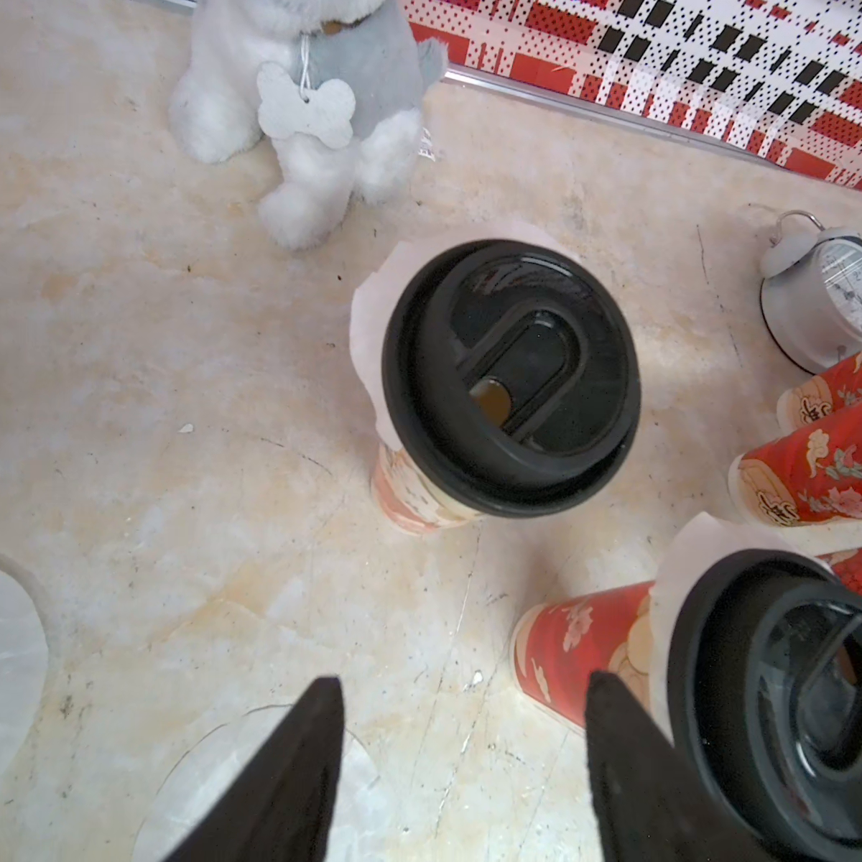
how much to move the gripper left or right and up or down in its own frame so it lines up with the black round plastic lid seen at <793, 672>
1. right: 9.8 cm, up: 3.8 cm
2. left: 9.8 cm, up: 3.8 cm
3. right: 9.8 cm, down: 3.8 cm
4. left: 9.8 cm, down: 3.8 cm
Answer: 3.
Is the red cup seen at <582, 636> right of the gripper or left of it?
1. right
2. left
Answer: 1.
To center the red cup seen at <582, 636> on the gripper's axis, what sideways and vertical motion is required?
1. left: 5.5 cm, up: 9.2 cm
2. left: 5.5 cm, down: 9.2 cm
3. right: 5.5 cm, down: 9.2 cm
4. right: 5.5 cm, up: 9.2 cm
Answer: 3.
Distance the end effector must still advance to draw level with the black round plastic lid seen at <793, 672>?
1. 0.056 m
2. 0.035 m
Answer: 2.
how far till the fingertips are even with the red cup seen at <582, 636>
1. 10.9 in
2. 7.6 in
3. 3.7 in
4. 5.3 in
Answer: 3.
